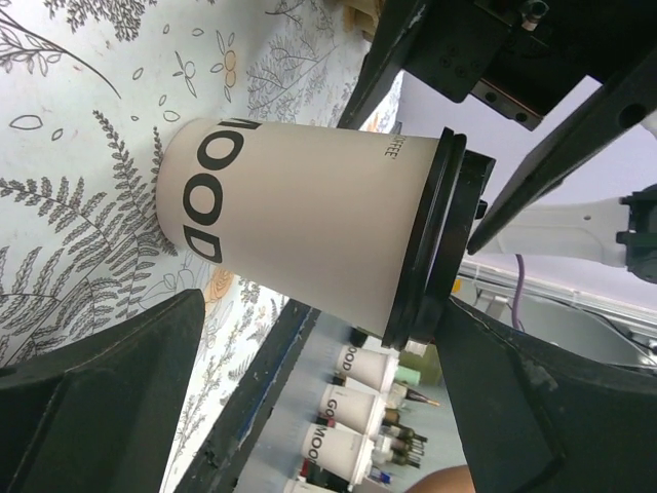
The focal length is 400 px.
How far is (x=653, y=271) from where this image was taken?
39.9cm

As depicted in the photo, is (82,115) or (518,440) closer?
(518,440)

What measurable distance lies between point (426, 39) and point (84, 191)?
0.589 feet

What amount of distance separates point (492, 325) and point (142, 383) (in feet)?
0.299

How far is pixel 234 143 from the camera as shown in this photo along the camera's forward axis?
0.152m

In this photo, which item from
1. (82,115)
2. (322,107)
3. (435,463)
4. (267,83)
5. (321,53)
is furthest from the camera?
(435,463)

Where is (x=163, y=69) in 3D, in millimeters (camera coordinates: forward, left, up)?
(148, 58, 67)

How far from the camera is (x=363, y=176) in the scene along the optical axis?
0.128 metres

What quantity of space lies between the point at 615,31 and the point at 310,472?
828 mm

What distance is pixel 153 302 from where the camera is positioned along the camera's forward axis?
0.592 feet

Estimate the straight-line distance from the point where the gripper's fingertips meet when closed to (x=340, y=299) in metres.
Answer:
0.017

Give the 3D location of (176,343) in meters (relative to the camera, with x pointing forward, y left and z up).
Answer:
(0.121, 0.044, -0.028)

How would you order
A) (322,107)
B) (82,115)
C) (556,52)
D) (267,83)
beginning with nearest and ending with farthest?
(82,115), (556,52), (267,83), (322,107)

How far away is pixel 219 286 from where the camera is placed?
0.238 meters

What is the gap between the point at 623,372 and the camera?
7.7cm

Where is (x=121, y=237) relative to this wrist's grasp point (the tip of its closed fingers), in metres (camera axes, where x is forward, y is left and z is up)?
(0.001, 0.073, 0.023)

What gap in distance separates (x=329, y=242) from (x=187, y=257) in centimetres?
9.7

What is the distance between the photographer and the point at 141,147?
0.482ft

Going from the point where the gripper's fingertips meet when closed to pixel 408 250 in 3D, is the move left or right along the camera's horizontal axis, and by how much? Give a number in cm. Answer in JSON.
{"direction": "right", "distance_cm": 2.7}

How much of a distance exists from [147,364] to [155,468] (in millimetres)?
31

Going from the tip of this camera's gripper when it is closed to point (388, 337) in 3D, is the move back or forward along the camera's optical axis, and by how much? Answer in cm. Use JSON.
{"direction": "back", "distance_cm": 2.0}

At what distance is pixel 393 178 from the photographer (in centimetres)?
12.6

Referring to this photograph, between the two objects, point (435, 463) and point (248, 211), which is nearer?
point (248, 211)

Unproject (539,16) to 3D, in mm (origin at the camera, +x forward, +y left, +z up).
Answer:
(178, -98, 105)

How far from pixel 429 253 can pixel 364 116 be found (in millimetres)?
109

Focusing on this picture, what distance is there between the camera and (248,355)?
322 millimetres

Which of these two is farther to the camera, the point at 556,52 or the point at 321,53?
the point at 321,53
